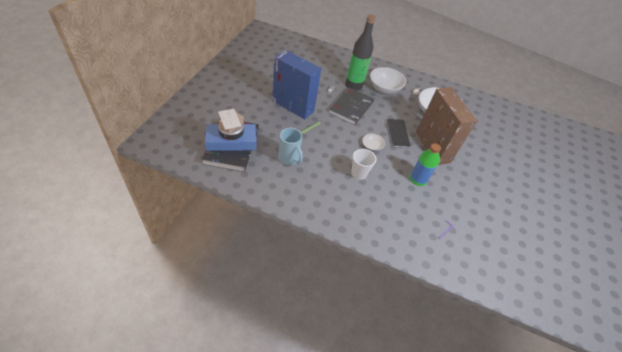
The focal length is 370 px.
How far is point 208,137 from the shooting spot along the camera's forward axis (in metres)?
1.23

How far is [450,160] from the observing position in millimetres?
1362

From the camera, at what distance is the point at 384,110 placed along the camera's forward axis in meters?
1.53

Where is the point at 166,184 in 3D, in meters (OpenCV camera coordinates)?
(-0.647, 0.035, 1.631)

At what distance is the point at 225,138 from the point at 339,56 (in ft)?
2.55

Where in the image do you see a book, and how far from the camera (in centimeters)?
[351,106], 149.2 centimeters

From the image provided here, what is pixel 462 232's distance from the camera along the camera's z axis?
119.1cm

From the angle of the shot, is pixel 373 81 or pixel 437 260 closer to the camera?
pixel 437 260

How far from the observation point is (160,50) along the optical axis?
4.180 ft

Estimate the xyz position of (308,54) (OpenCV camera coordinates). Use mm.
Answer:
(-15, -556, 1718)

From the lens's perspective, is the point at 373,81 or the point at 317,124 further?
the point at 373,81

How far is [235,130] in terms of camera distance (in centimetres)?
121.7

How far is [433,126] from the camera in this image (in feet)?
4.42

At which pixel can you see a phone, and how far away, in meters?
(398, 133), 1.436 meters

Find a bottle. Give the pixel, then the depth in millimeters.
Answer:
(425,166), 1217 millimeters

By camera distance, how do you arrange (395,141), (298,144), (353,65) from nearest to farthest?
(298,144) → (395,141) → (353,65)

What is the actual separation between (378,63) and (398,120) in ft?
1.28

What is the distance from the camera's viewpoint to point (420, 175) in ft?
4.11

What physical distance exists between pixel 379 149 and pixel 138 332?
1.22 meters

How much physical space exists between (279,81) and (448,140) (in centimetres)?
63.2

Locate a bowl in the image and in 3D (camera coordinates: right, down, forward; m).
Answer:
(387,80), at (0.328, -0.411, 1.640)
